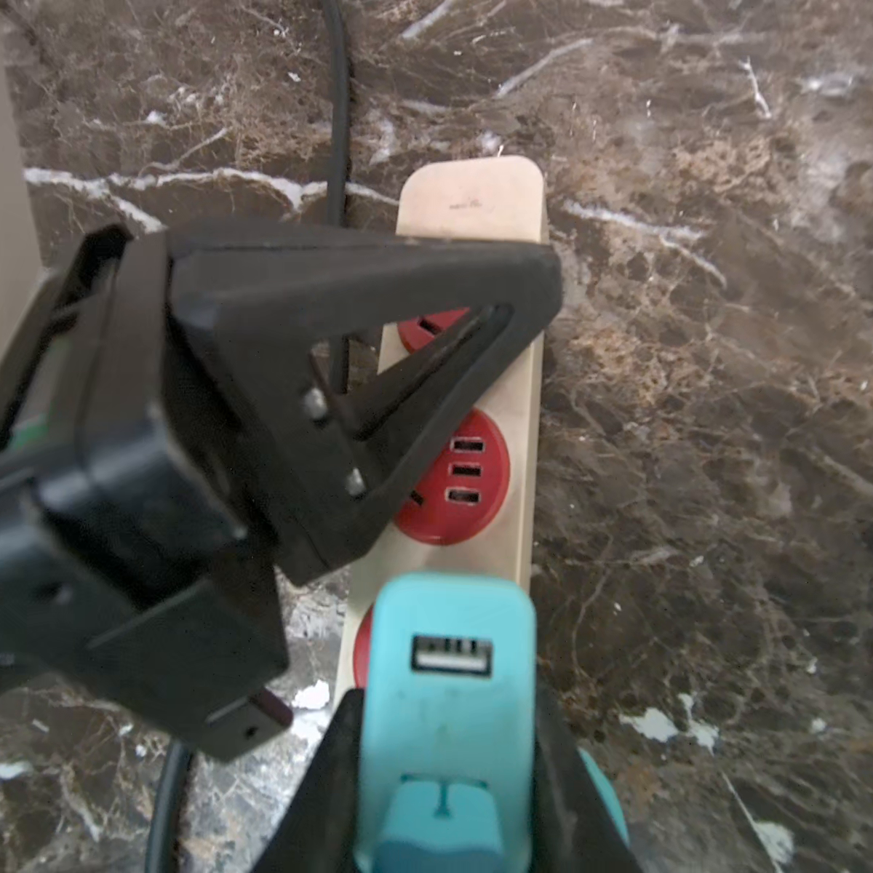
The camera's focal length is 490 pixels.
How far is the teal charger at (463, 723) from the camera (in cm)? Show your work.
True size ~ 2.5 cm
Opposite edges: (364, 721), (533, 726)
Apparent size = sqrt((533 - 364)**2 + (726 - 721)**2) = 169 px
Depth = focal length * true size / apparent size = 490 * 2.5 / 169 = 7.2 cm
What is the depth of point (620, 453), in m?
0.153
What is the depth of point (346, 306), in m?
0.086
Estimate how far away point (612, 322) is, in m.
0.163
